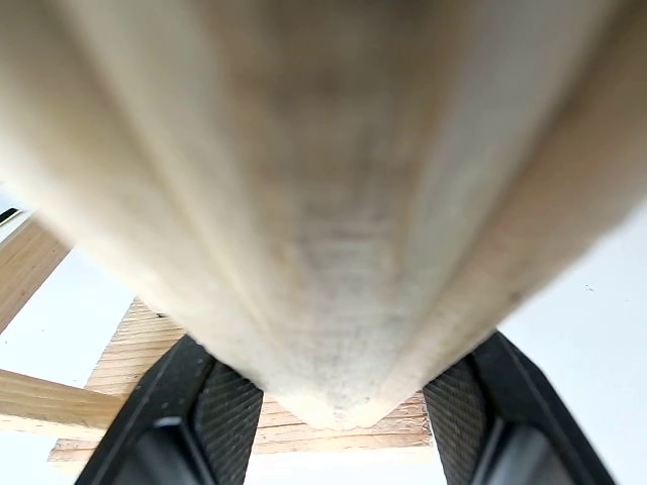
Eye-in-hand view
What is the depth value of the spot at (367, 309)?
1: 0.05 m 2: 0.10 m

1

Identify the one closer to the camera: the spot at (452, 468) or the spot at (387, 105).
1: the spot at (452, 468) 2: the spot at (387, 105)

2

Camera distance of the spot at (591, 75)?
1: 0.03 m 2: 0.07 m

1

depth from camera for the spot at (108, 102)
1: 0.10 m 2: 0.06 m 3: 0.04 m 4: 0.02 m

3

